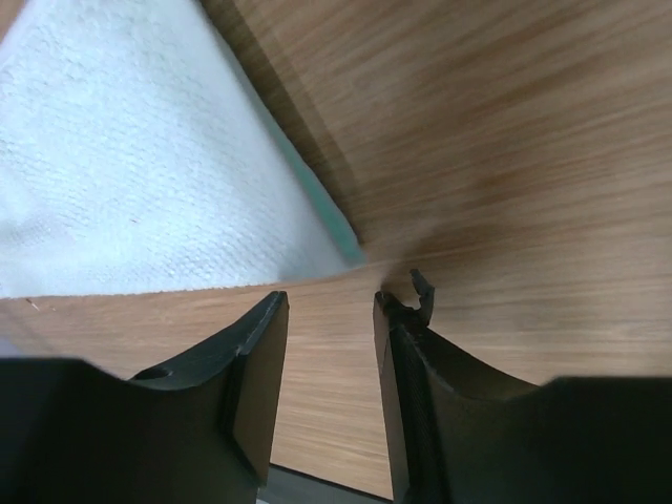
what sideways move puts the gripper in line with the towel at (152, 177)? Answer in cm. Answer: 7.0 centimeters to the left.
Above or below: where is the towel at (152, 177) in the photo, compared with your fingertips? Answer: Above.
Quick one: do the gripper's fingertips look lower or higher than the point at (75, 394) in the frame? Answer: Higher.
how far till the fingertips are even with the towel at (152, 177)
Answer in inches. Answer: Roughly 1.7 inches.
